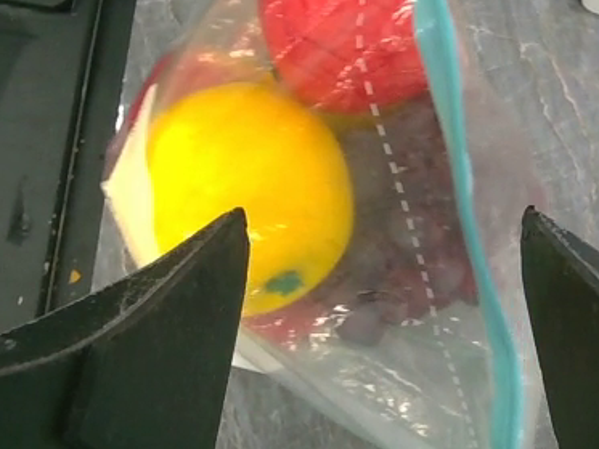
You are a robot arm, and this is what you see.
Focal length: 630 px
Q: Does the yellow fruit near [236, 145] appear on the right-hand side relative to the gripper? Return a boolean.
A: false
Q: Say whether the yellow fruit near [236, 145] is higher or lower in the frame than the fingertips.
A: The yellow fruit near [236, 145] is higher in the frame.
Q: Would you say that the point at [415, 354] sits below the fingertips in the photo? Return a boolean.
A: True.
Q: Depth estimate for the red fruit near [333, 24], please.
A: Depth: 7.9 in.
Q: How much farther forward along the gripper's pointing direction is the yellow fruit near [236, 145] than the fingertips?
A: It's 1.8 in.
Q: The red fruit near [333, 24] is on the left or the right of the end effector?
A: Left, I think.
